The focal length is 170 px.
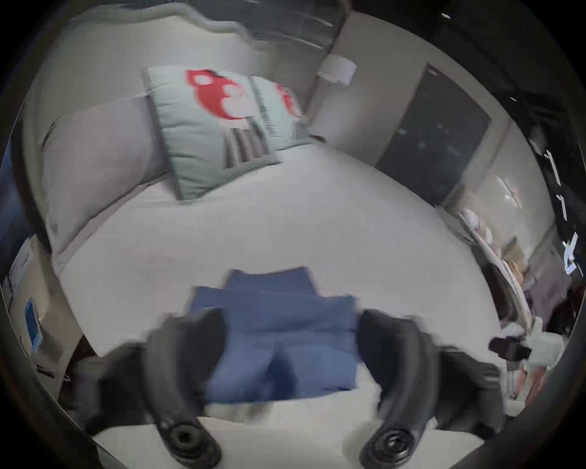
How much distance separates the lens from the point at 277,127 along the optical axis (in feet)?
2.32

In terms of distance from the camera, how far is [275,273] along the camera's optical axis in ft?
0.94

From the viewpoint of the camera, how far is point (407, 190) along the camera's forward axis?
1.08 meters

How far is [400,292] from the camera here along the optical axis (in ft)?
1.10

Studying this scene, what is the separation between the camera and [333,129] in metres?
2.35

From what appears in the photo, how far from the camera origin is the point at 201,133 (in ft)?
1.06

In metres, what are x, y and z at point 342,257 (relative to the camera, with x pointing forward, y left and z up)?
(0.361, -0.106, -0.050)

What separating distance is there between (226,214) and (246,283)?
164 mm

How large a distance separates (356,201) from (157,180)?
2.042ft

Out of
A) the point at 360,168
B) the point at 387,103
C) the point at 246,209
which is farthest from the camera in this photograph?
the point at 387,103

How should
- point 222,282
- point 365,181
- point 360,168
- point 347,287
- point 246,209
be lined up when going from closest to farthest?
point 222,282, point 347,287, point 246,209, point 365,181, point 360,168

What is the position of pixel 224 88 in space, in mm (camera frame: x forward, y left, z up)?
(349, 195, 413)

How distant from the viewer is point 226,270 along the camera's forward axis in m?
0.26

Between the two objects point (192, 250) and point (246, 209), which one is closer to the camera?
point (192, 250)

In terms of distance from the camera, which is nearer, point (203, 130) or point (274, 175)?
point (203, 130)

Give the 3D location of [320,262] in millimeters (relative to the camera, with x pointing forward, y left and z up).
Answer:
(331, -53, -55)

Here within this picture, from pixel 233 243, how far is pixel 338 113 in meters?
2.76

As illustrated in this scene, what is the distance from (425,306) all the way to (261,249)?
41.8 centimetres

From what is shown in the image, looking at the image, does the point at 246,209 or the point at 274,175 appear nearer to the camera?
the point at 246,209

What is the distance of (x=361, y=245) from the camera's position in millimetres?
413

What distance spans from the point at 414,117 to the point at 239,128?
2825mm

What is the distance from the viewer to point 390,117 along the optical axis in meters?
1.95

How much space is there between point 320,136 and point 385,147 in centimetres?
127.5
